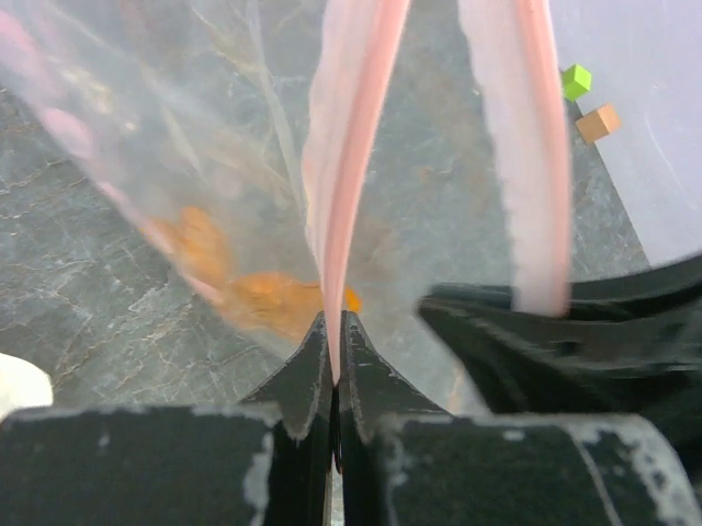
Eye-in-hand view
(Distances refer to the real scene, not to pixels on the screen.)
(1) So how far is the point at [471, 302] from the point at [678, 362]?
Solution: Taking depth into account, the point at [471, 302] and the point at [678, 362] are 3.4 inches apart.
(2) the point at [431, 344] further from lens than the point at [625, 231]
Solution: no
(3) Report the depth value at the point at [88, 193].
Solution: The depth of the point at [88, 193] is 11.6 inches.
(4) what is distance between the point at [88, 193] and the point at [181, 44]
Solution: Taking depth into account, the point at [88, 193] and the point at [181, 44] are 5.2 inches apart.
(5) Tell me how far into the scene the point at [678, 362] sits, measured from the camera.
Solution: The point at [678, 362] lies at roughly 4.1 inches from the camera.
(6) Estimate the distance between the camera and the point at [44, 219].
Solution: The point at [44, 219] sits 11.1 inches from the camera.
